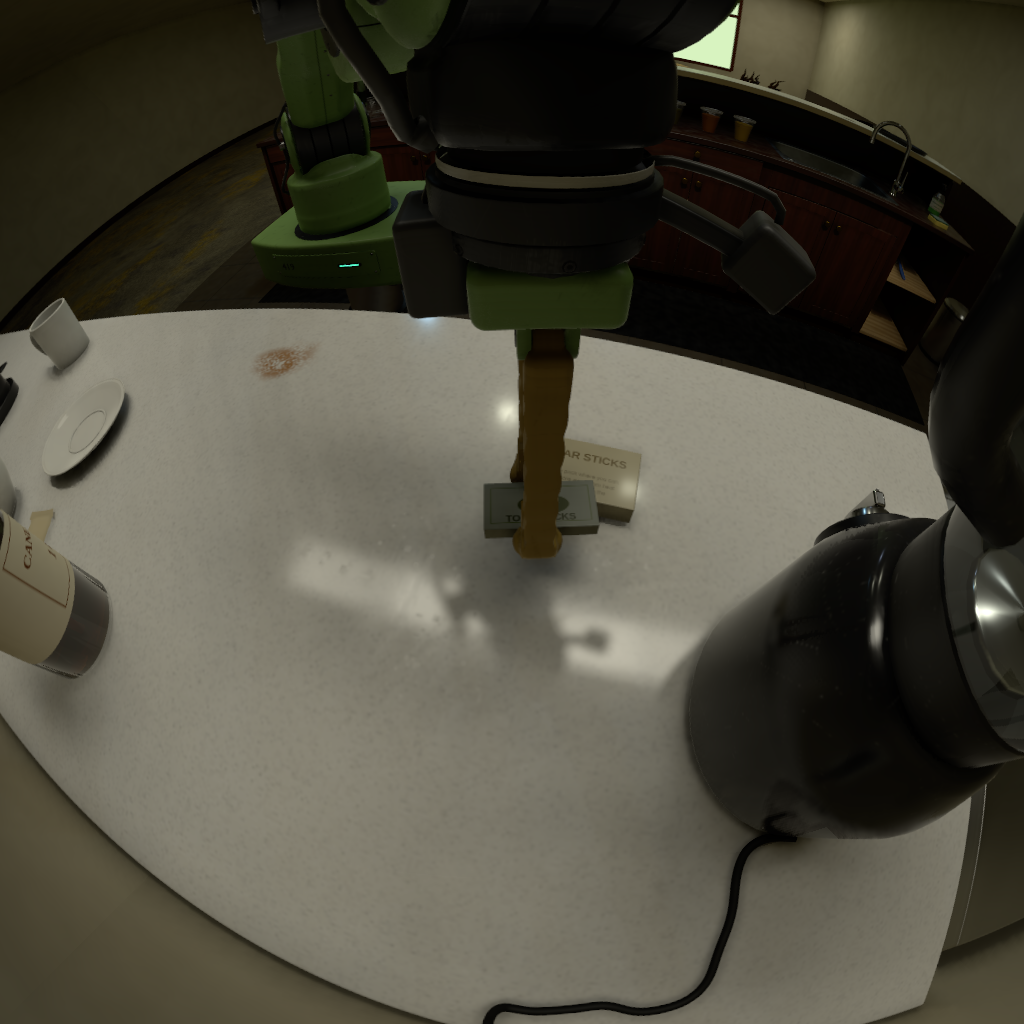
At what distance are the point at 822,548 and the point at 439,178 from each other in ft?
0.696

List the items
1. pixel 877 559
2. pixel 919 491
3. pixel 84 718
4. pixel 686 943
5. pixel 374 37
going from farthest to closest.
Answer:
pixel 919 491
pixel 84 718
pixel 686 943
pixel 877 559
pixel 374 37

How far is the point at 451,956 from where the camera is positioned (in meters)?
0.179

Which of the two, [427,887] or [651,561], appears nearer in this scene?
[427,887]

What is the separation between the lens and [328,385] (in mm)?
403

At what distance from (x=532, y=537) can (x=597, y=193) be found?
0.168 meters

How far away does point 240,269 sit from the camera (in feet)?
7.697

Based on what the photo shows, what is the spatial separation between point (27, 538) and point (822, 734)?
0.477m

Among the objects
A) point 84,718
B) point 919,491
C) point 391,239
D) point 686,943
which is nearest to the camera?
point 686,943

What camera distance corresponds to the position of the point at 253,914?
0.600 feet

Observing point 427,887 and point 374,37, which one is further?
point 427,887

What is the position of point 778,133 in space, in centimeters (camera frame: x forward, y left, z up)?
(153.8, -135.9, 193.0)

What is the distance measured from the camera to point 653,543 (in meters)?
0.313

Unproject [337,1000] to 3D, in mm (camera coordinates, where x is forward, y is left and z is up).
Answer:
(149, 102, -284)

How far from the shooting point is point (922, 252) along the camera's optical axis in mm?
1484

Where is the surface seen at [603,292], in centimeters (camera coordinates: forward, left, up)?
(11.9, -2.6, 6.2)

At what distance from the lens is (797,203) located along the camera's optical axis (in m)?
1.386

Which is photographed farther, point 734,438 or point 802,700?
point 734,438

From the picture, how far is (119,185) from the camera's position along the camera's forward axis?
3736 mm

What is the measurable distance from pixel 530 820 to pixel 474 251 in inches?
10.67

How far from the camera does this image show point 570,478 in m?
0.320

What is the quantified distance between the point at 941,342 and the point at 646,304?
6.010 feet

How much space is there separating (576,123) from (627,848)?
0.315 m
